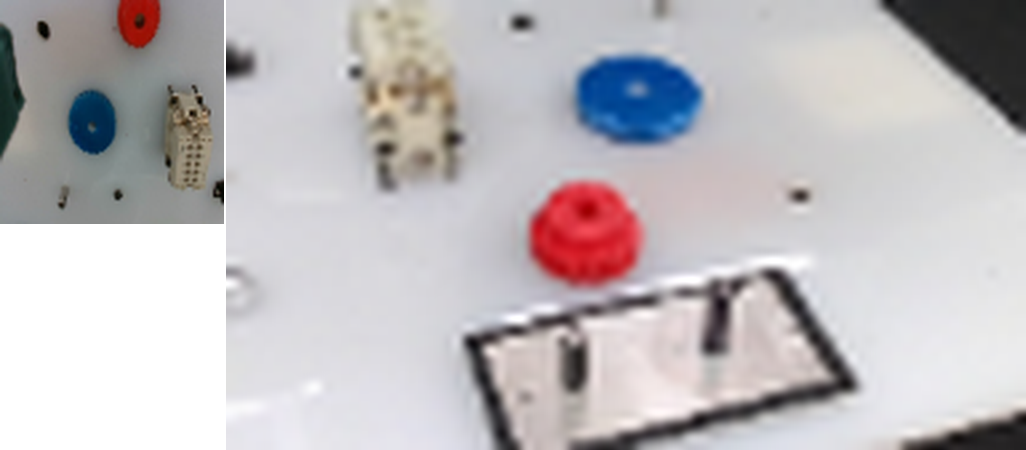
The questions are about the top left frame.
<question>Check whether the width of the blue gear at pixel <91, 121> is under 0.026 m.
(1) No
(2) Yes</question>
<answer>1</answer>
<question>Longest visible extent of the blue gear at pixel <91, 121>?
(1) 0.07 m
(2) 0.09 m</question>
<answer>2</answer>
